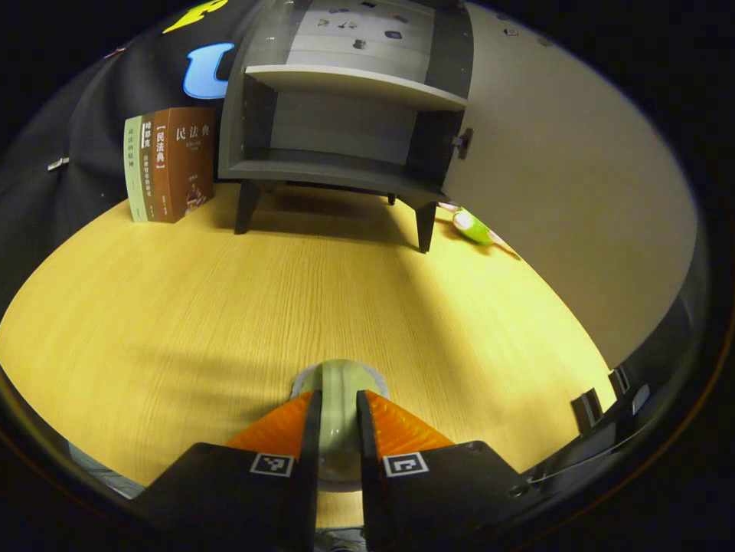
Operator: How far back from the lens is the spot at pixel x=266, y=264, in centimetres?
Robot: 31.1cm from the camera.
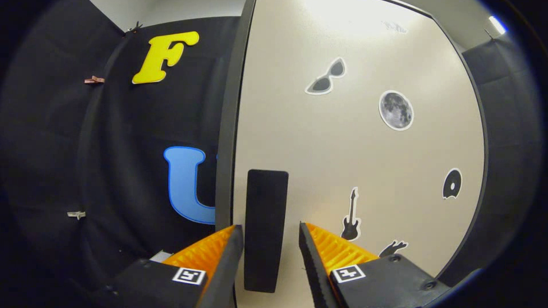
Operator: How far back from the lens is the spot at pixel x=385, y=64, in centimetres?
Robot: 16.1cm from the camera.
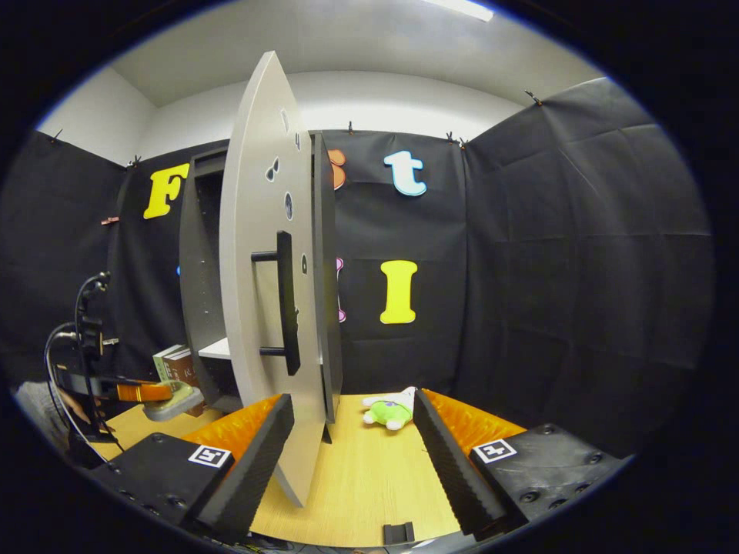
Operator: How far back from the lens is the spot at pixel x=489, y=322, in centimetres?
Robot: 90.8cm from the camera.
